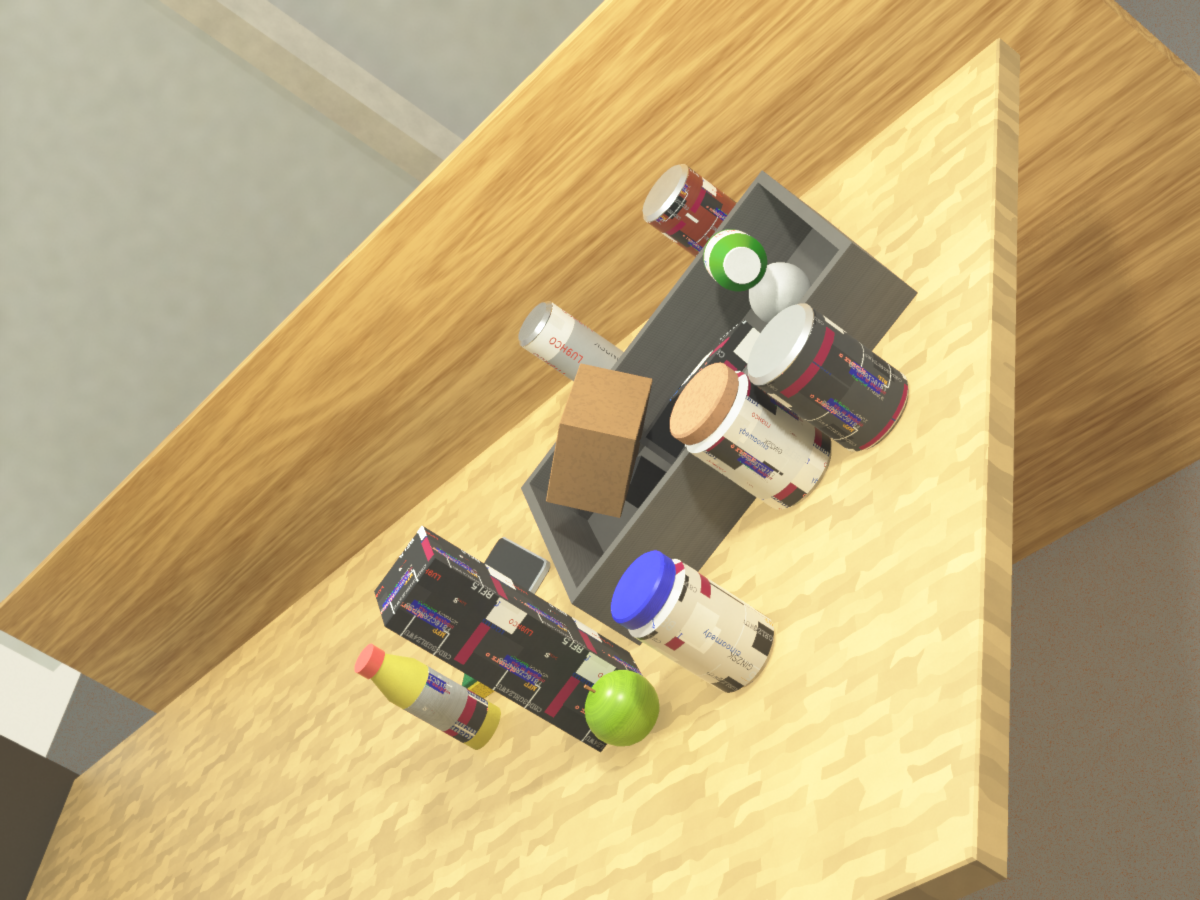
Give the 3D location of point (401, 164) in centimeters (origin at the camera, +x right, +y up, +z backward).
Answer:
(-52.0, 74.8, -501.4)

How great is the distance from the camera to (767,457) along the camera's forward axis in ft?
4.957

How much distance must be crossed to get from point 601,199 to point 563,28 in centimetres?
288.4

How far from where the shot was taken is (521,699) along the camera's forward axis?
1558mm

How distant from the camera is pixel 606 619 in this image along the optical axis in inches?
63.88

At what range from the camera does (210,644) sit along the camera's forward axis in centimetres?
292.0

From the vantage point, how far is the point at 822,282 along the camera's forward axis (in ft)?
5.090

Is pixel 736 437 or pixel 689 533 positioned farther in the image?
pixel 689 533

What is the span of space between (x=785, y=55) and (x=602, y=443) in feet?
1.781

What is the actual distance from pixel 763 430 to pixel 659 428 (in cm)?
24.0

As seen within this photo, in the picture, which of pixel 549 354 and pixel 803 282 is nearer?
pixel 803 282

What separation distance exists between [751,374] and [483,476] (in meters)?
0.743

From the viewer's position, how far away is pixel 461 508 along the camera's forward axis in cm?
217.6

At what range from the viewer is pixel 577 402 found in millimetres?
1691

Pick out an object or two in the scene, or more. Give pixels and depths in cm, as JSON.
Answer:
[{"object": "bottle", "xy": [430, 696], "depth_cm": 175.5}]

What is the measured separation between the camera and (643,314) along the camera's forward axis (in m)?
2.273

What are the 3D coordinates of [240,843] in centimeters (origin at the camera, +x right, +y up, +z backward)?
(-40.9, -44.8, -217.8)
